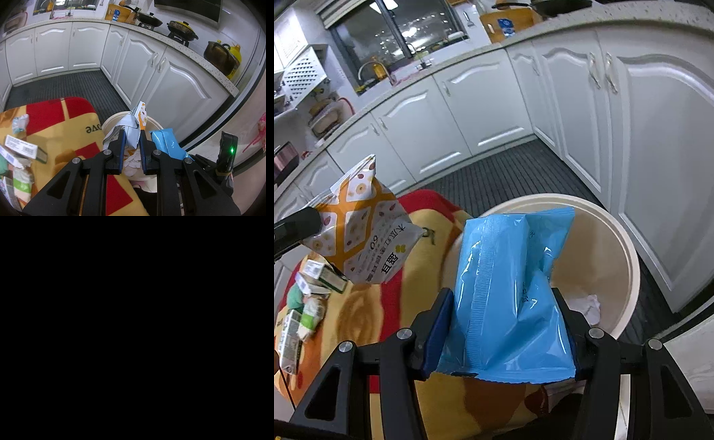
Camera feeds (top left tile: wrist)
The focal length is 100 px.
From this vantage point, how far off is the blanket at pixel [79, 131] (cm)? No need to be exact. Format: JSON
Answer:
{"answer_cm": 22}
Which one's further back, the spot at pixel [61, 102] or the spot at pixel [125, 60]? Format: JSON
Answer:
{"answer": "spot at pixel [125, 60]"}
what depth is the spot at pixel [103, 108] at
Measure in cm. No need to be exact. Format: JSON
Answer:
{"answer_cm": 95}
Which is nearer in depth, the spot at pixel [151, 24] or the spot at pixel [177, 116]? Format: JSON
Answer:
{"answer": "spot at pixel [177, 116]"}
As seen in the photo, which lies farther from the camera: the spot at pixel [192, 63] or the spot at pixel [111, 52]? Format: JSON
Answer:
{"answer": "spot at pixel [111, 52]"}
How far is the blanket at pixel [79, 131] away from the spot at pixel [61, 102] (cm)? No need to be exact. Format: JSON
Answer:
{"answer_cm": 12}
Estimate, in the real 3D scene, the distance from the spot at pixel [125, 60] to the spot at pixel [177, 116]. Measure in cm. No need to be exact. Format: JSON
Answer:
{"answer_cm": 65}
